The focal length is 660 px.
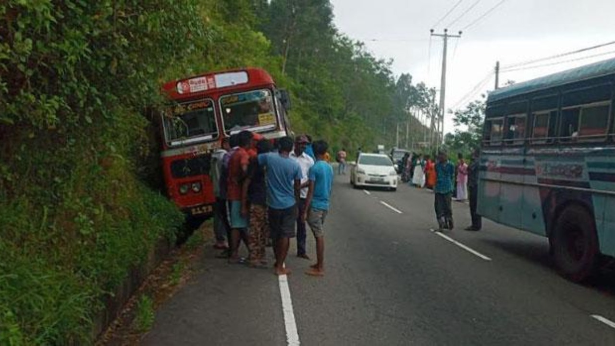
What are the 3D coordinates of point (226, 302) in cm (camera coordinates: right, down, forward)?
(-90, 143, 727)

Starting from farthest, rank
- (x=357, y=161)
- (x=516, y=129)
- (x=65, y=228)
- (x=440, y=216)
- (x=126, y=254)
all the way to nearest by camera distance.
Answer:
(x=357, y=161), (x=440, y=216), (x=516, y=129), (x=126, y=254), (x=65, y=228)

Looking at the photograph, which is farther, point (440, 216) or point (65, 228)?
point (440, 216)

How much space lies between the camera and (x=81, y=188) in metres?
6.42

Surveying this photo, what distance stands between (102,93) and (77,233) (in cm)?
153

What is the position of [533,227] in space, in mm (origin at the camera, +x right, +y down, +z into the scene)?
(3480, 841, 10156)

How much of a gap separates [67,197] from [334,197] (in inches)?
644

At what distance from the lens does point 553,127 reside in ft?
31.7

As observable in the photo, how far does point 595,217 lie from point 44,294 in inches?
261

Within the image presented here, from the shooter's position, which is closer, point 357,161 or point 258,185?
point 258,185

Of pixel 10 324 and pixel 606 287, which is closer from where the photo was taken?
pixel 10 324

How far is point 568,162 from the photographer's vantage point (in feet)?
29.6

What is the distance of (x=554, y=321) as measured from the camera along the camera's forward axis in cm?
685

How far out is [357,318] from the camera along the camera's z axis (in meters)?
6.72

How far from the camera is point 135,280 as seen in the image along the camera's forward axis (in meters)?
7.70

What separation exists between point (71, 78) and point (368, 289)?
468 cm

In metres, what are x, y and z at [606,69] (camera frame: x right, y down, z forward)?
(3.83, -1.32, 8.42)

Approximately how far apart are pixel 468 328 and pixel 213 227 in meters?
7.74

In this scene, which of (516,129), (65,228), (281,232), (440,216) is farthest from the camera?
(440,216)

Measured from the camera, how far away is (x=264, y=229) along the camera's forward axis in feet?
29.5

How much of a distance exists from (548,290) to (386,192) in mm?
17921

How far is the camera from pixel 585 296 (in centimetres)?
807

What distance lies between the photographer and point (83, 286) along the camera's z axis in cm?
528
